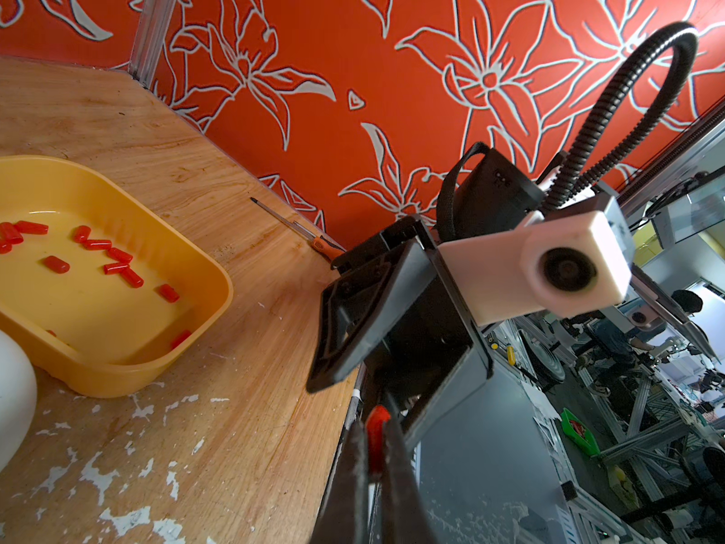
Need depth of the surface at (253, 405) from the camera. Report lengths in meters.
Approx. 0.358 meters.

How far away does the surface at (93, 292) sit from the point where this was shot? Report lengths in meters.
Approx. 0.333 meters.

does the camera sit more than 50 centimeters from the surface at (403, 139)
Yes.

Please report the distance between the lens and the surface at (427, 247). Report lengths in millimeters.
Approx. 182 millimeters.

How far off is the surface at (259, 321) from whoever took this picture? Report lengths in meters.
Approx. 0.444 meters.

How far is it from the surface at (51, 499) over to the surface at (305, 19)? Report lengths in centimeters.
Approx. 76.6 centimeters.

